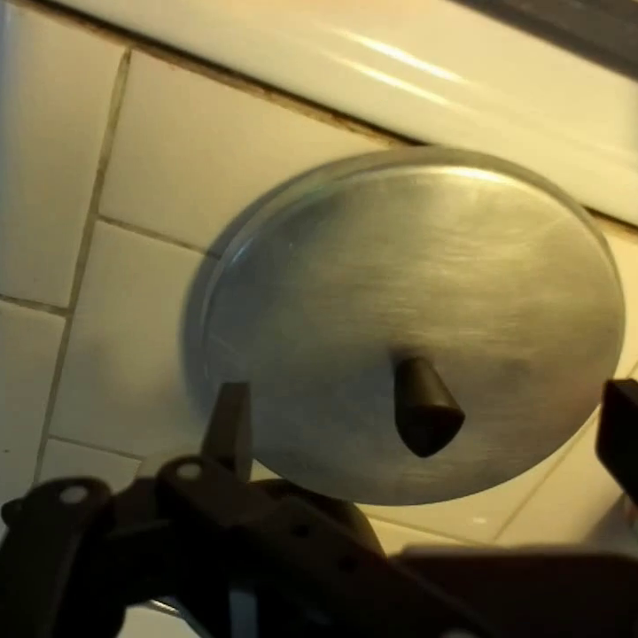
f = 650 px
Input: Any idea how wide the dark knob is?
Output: about 0.019 meters
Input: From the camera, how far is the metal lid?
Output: about 0.209 meters
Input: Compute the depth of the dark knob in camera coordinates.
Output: about 0.197 meters
